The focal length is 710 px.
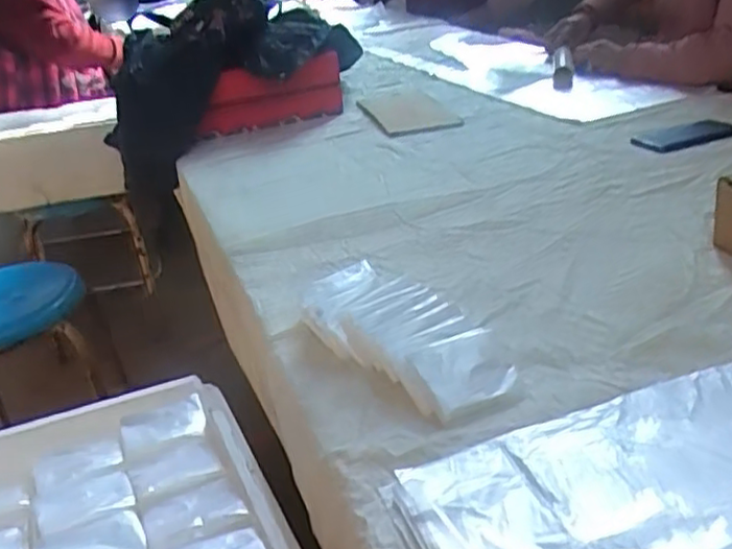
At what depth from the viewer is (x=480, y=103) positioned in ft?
4.18

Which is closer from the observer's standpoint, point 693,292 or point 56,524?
point 56,524

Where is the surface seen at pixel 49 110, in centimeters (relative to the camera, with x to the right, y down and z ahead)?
(-72.7, -37.8, 161.3)

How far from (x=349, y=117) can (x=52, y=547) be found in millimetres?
870

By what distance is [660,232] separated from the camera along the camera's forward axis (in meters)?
0.78

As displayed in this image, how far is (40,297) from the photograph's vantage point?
1182mm

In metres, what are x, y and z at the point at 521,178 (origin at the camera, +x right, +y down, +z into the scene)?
(0.202, -0.124, 0.938)

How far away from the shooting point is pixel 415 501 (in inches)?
19.10

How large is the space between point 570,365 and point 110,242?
1.91m

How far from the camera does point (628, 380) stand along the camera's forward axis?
0.58m

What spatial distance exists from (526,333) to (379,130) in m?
0.61

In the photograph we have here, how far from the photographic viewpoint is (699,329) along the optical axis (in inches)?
24.83

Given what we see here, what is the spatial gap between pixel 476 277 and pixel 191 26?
72.4 centimetres

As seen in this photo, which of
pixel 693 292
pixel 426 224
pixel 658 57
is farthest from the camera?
pixel 658 57

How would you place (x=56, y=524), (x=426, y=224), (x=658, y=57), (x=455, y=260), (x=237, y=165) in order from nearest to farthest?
(x=56, y=524) → (x=455, y=260) → (x=426, y=224) → (x=237, y=165) → (x=658, y=57)

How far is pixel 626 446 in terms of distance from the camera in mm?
510

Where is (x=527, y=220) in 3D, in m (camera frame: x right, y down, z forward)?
(0.188, -0.062, 0.837)

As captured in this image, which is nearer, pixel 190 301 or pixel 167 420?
pixel 167 420

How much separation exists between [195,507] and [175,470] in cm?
5.0

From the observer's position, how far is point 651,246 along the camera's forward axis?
2.458ft

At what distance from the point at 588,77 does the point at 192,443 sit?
39.88 inches

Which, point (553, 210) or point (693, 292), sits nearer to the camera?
point (693, 292)

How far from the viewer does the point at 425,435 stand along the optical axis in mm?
543
